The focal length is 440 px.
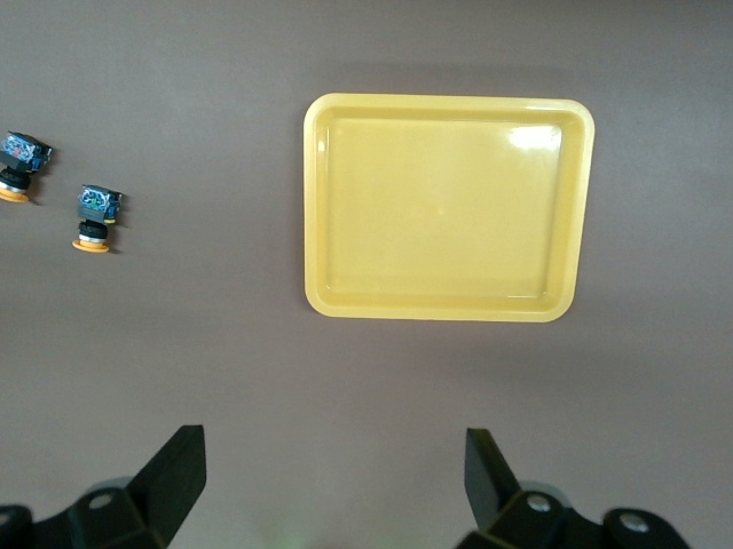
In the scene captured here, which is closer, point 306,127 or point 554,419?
point 306,127

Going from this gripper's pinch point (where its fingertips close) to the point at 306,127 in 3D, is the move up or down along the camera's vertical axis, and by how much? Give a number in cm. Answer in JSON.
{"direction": "up", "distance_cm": 23.2}

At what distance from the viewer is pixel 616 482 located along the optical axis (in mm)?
634

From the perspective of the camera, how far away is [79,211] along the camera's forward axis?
53.2 centimetres

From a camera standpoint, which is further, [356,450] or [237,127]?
[356,450]

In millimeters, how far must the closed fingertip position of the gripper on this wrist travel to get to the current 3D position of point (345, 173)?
426

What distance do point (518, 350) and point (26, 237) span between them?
26.03 inches

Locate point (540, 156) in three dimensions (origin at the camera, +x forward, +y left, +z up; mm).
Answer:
(540, -209, 147)

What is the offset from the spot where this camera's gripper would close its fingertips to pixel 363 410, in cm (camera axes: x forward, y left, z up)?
(45.1, -0.3, -12.6)

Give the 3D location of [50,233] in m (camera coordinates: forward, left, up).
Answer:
(0.567, 0.412, 0.055)

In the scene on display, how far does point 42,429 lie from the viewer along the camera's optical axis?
24.70 inches

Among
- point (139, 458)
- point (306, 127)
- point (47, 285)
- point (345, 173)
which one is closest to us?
point (306, 127)

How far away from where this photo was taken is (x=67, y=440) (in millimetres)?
631

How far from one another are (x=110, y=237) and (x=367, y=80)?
38.0 centimetres

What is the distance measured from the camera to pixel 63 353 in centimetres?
60.2

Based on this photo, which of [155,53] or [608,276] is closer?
[155,53]

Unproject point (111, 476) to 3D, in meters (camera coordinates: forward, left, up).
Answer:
(0.643, 0.378, -0.294)

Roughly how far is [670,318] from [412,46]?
0.480 metres

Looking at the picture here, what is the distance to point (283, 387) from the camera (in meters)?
0.609

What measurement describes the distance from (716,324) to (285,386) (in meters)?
0.582

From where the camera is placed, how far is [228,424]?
2.042ft

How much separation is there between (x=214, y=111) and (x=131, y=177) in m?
0.136

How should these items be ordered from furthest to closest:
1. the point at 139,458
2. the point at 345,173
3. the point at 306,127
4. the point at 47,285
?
the point at 139,458 → the point at 47,285 → the point at 345,173 → the point at 306,127

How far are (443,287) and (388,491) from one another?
31.3 centimetres

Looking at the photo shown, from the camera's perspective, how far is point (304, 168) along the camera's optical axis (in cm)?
54.5

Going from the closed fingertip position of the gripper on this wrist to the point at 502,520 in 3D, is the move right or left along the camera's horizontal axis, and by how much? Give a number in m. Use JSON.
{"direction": "right", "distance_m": 0.041}

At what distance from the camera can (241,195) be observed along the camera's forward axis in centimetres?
55.4
